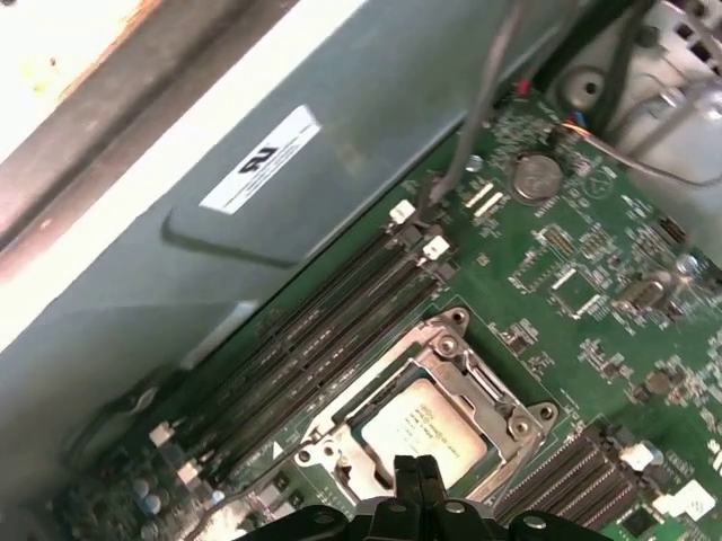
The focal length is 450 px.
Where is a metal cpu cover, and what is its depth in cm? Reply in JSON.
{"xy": [447, 416], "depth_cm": 19.0}
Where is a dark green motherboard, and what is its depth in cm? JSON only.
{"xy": [570, 292], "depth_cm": 19.5}
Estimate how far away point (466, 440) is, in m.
0.189
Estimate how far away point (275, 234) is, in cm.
14.7
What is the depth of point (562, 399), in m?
0.194
